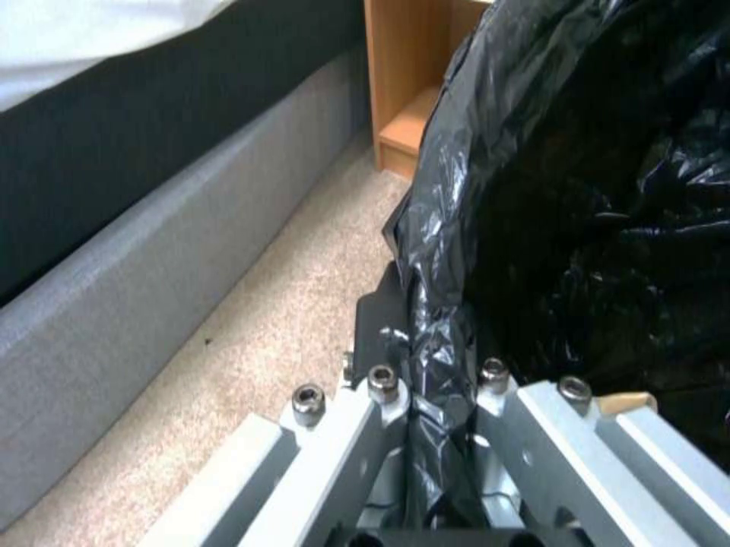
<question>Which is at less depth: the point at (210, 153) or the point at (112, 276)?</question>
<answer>It looks like the point at (112, 276) is nearer.</answer>
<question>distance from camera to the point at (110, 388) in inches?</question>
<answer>Roughly 19.4 inches.</answer>
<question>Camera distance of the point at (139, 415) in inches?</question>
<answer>It's 20.7 inches away.</answer>
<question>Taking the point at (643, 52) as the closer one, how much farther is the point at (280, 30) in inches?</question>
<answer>Estimated 15.1 inches.</answer>
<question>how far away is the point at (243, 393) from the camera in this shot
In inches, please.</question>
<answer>About 20.8 inches.</answer>
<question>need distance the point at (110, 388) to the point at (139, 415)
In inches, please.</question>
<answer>The distance is about 2.1 inches.</answer>
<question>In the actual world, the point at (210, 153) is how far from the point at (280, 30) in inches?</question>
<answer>Looks like 6.5 inches.</answer>
